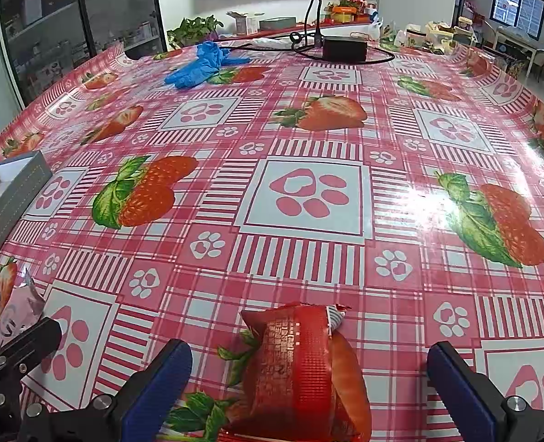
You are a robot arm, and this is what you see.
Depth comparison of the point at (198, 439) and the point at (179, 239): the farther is the point at (179, 239).
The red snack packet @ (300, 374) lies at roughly 7.4 centimeters from the camera.
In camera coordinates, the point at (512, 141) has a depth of 20.2 centimeters.
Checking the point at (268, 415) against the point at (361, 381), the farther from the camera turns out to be the point at (361, 381).
